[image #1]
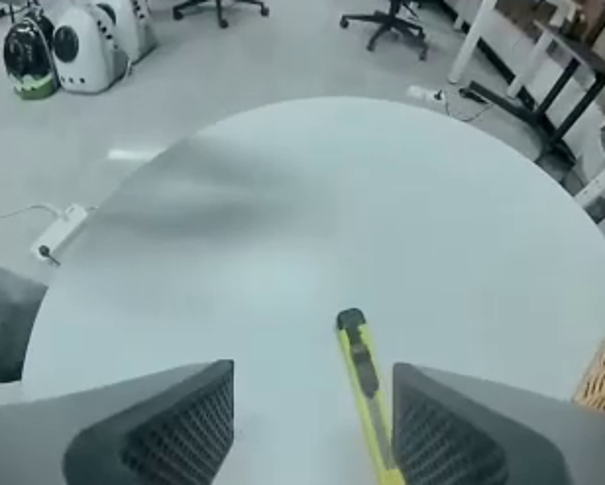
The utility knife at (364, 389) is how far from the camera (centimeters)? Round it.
15 cm
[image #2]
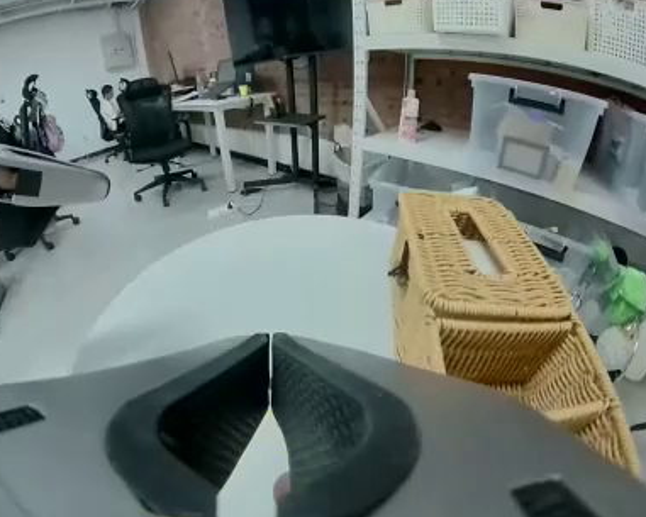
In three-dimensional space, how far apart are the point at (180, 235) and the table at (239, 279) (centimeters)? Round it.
149 cm
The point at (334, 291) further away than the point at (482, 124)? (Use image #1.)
no
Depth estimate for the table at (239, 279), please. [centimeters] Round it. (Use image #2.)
32 cm
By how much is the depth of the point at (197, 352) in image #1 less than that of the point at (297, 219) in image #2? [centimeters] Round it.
28 cm
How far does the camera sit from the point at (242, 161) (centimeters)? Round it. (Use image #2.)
265 cm
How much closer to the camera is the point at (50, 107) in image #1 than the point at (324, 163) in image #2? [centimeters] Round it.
89 cm
